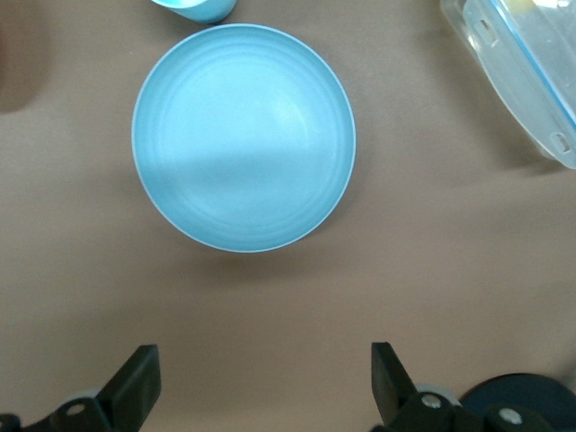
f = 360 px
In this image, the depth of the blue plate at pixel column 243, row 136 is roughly 13 in.
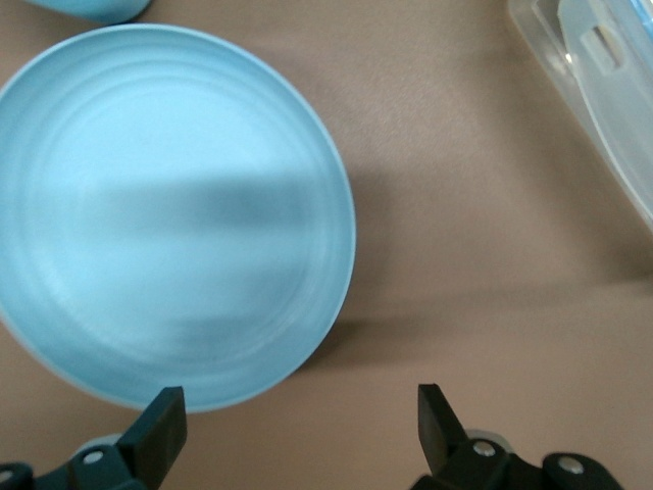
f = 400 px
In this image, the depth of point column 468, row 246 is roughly 9 in.
